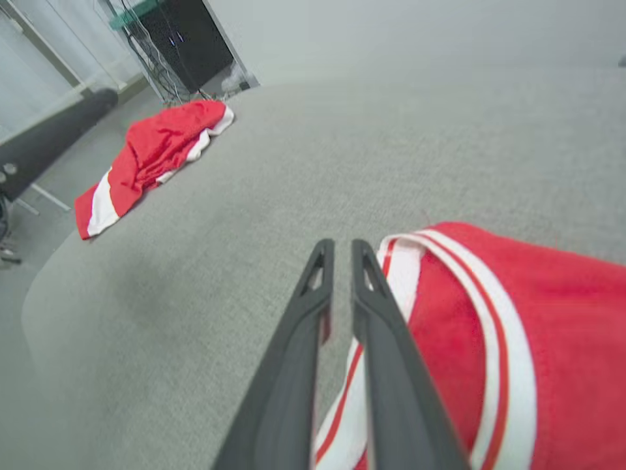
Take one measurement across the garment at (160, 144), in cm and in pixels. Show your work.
Real size ≈ 24.1 cm
Edge pixels: (75, 211), (216, 101)
Apparent size = sqrt((216 - 75)^2 + (211 - 101)^2) = 179 px
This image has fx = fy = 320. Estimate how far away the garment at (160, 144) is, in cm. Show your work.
Distance = focal length * real size / apparent size = 320 * 24.1 / 179 = 43.1 cm
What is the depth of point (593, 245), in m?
0.16
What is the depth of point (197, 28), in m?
1.71
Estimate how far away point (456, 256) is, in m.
0.14
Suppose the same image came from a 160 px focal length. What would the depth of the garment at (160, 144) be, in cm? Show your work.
Distance = focal length * real size / apparent size = 160 * 24.1 / 179 = 21.5 cm
